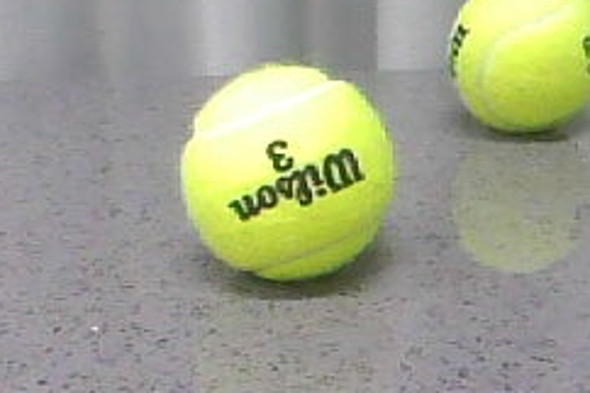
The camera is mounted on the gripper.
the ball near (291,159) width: 2.6 inches
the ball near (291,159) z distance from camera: 13.8 inches
